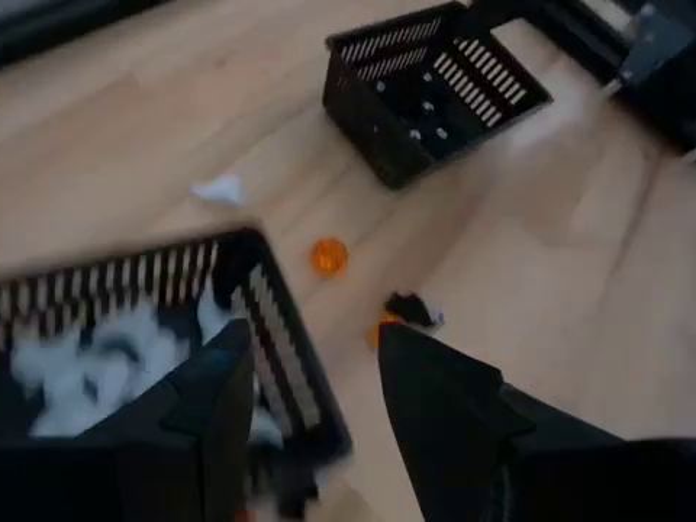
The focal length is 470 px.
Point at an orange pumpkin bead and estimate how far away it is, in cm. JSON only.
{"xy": [328, 255], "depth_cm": 28.8}
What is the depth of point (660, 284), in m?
0.387
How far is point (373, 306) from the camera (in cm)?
28.7
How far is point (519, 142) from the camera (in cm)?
41.1
